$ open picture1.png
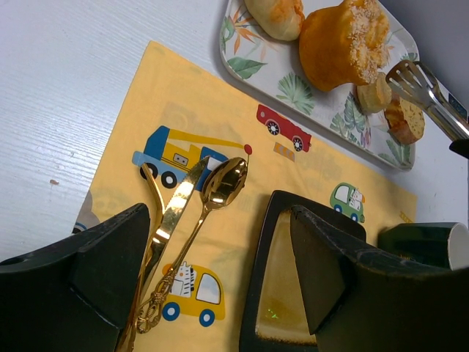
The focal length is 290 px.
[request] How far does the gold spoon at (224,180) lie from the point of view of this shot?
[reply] Around 314 mm
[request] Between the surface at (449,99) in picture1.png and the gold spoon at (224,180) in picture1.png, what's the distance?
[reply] Around 717 mm
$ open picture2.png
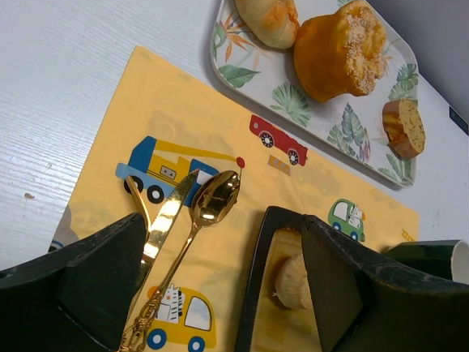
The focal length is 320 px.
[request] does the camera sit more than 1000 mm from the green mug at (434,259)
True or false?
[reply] False
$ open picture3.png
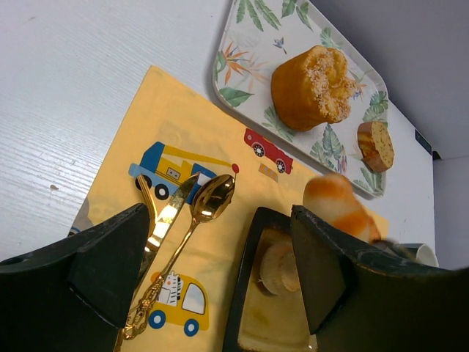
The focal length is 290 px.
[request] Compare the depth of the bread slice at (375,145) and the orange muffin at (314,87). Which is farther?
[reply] The bread slice
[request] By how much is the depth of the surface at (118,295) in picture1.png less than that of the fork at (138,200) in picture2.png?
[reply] 179 mm
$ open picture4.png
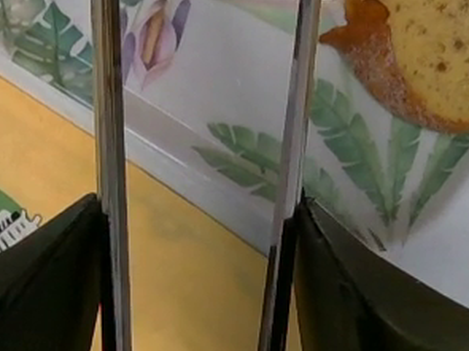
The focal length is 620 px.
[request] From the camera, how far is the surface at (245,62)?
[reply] Around 247 mm
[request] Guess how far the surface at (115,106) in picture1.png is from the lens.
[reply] Around 287 mm
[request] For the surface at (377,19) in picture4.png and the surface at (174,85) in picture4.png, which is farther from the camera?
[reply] The surface at (174,85) in picture4.png
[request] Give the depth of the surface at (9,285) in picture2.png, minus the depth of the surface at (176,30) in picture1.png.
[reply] -267 mm
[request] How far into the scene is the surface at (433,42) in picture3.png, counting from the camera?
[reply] Around 587 mm
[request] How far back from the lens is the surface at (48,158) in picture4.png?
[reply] Around 270 mm
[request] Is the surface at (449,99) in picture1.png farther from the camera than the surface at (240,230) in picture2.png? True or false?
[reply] True
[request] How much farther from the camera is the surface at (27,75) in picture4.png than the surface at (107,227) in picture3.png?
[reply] 158 mm
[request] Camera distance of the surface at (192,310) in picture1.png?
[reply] Around 305 mm
